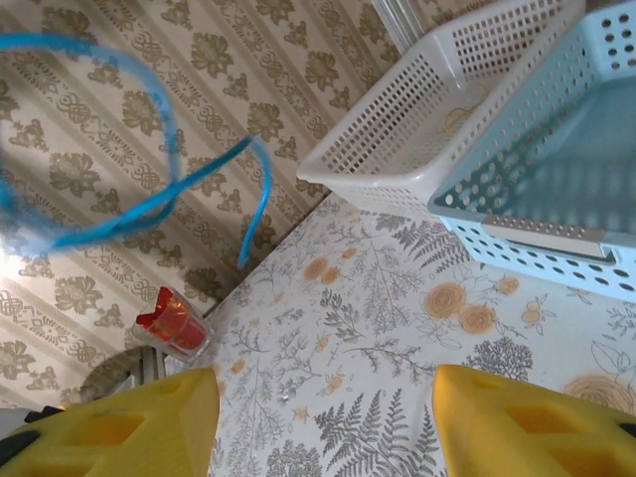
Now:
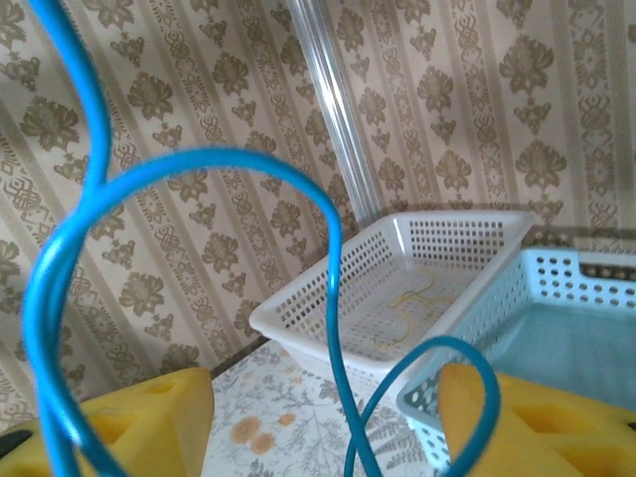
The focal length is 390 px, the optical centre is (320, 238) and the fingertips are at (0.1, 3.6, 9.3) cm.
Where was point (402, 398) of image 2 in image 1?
[434, 202]
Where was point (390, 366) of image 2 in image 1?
[418, 174]
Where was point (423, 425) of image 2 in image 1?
[458, 222]
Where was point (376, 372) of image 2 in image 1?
[407, 184]
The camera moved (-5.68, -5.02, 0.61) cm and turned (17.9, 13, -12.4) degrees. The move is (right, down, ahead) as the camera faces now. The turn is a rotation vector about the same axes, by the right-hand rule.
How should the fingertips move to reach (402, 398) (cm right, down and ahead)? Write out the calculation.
Same point in image 1: (434, 202)
Lens distortion: small
Corrected for the turn = (434, 202) rotated by (-17.9, -13, 12.4) degrees = (336, 340)
Parallax in x = 336 - 402 = -66 px
Pixels from centre = 336 - 320 = 16 px
Depth = (focal length × move right - pixels from centre × move ahead) / parallax = (390 × (-5.68) - 16 × 0.61) / (-66) = (-2215.2 - 9.76) / (-66) = -2224.96 / (-66) = 33.7 cm
Right of the camera ≈ 7.2 cm
Down from the camera ≈ 14.1 cm
Offset = (right, down, depth) - fingertips = (7.2, 14.1, 33.7) - (0.1, 3.6, 9.3) = (7.1, 10.5, 24.4) cm
Would closing now pinch that exact spot? no
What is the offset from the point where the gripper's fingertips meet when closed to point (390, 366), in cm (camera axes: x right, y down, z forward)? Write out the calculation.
Same point in image 1: (418, 174)
Lens distortion: small
Corrected for the turn = (418, 174) rotated by (-17.9, -13, 12.4) degrees = (326, 309)
Parallax in x = 326 - 390 = -64 px
Pixels from centre = 326 - 320 = 6 px
Depth = (focal length × move right - pixels from centre × move ahead) / parallax = (390 × (-5.68) - 6 × 0.61) / (-64) = (-2215.2 - 3.66) / (-64) = -2218.86 / (-64) = 34.7 cm
Right of the camera = (x - centre x) × depth / focal length = (390 - 320) × 34.7 / 390 = 6.2 cm
Down from the camera = (y - centre y) × depth / focal length = (366 - 238) × 34.7 / 390 = 11.4 cm
Offset = (right, down, depth) - fingertips = (6.2, 11.4, 34.7) - (0.1, 3.6, 9.3) = (6.1, 7.8, 25.4) cm
Would closing now pinch that exact spot? no
